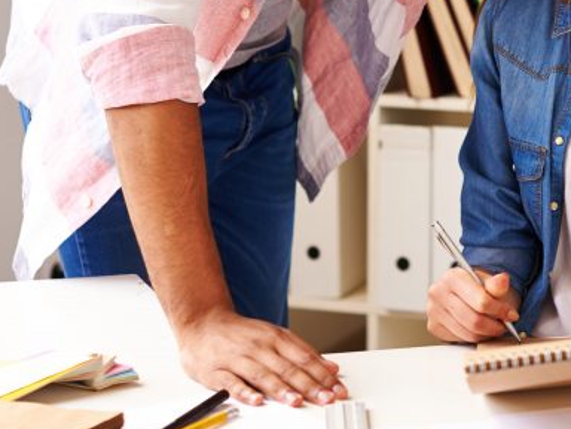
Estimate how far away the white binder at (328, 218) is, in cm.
297.9
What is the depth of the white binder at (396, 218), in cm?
290.2
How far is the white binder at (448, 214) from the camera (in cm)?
286.1
